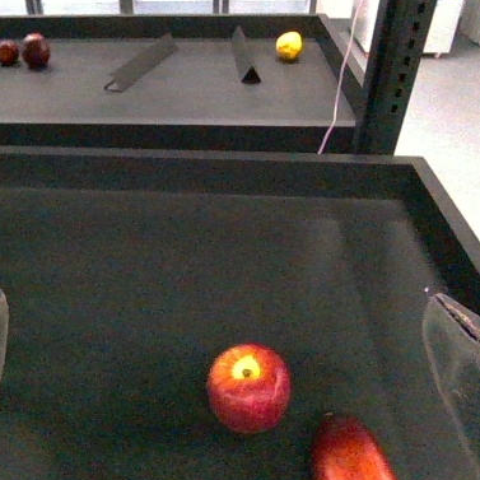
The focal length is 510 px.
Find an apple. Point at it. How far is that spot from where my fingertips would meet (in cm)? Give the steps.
Where the fingertips would meet: pixel (213, 309), depth ≈ 10.0 cm
Apple: pixel (248, 387), depth ≈ 48.1 cm
Ahead = object depth − fingertip depth = 48.1 − 10.0 = 38.1 cm
Right of the fingertips ≈ 6.4 cm
Down from the fingertips ≈ 16.0 cm
Total distance = √(ahead² + right² + down²) = √(38.1² + 6.4² + 16.0²) = 41.8 cm
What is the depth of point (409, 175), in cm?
77.1
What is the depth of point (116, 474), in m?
0.458
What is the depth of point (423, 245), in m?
0.715
